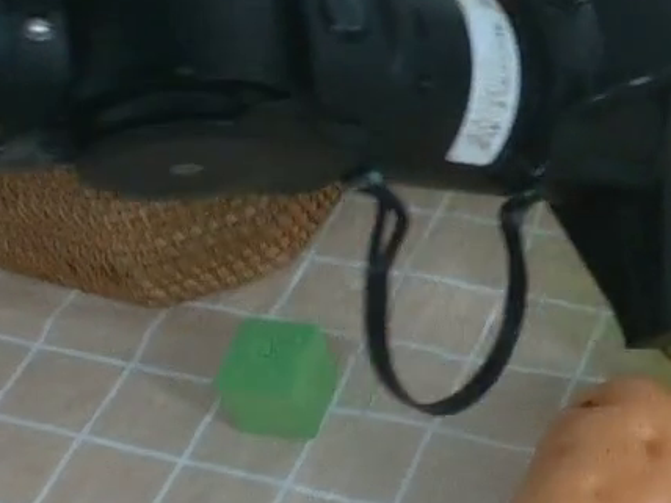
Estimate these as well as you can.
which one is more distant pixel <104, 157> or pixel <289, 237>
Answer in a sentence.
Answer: I think pixel <289, 237>.
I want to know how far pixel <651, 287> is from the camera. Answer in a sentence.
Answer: Pixel <651, 287> sits about 0.400 meters away.
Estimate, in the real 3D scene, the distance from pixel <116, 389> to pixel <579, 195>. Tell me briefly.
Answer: About 0.290 meters, straight-line.
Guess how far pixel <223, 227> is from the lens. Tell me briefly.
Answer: Approximately 0.625 meters.
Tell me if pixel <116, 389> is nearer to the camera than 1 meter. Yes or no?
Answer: yes
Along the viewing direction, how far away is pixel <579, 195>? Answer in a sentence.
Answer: I'd estimate 0.395 meters.
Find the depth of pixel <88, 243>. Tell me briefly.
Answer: Maybe 0.629 meters.
